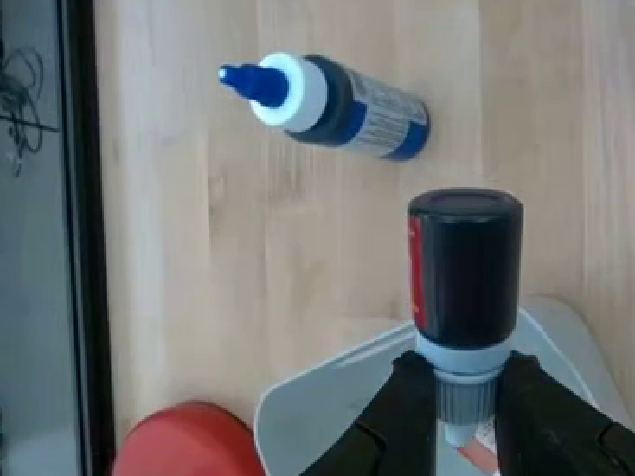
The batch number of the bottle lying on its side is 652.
For this image, determine the depth of the spot at pixel <94, 0>. Approximately 444 millimetres
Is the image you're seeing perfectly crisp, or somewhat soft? It is somewhat soft, with fine details such as small print blurred.
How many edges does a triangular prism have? A triangular prism has nine edges.
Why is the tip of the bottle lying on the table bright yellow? The tip of the bottle lying on the table is actually blue, not yellow.
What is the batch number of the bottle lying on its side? Batch number 652.
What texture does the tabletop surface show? It shows a pale wood grain running along light-coloured boards.
is the camera less than 800 millimetres away from the spot at pixel <161, 97>
Reply YES or NO. YES
